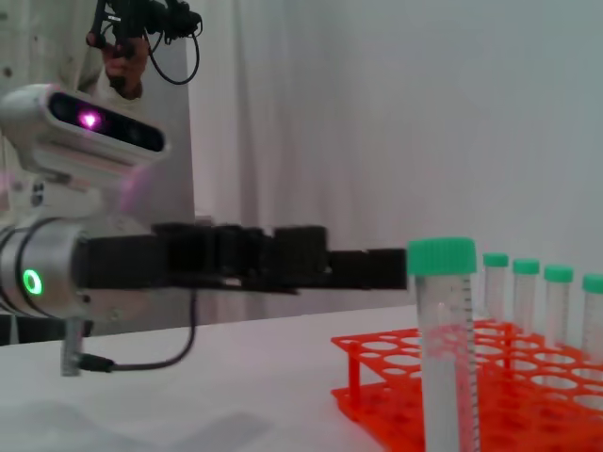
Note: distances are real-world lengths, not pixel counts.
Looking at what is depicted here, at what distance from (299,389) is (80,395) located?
0.194 meters

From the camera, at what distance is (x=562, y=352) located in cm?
47.3

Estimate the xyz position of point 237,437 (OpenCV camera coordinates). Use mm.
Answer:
(-52, 157, 429)

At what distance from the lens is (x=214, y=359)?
0.612 meters

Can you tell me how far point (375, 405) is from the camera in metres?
0.462

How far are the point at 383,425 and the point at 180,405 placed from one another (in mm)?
178

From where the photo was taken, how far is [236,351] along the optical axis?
0.639 metres

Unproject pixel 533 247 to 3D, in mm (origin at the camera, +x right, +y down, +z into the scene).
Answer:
(275, 24, 699)

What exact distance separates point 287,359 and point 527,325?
245 mm

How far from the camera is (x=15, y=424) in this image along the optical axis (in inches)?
17.80

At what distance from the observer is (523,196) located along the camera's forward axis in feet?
2.345

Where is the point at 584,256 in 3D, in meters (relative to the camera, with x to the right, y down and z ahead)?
(0.302, 0.032, 0.629)

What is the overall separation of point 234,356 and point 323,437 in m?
0.215

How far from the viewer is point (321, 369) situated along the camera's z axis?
0.582 m

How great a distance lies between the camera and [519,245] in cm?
72.2

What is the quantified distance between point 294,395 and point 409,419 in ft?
0.384

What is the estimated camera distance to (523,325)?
52.0 centimetres

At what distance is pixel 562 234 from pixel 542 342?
199mm
